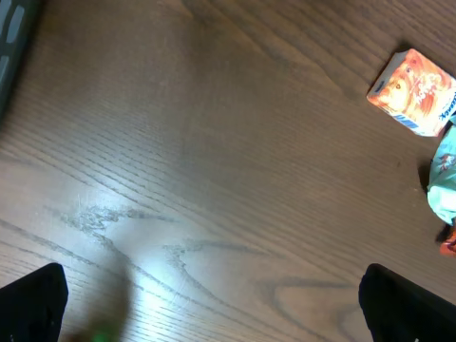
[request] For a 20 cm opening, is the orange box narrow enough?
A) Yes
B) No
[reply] A
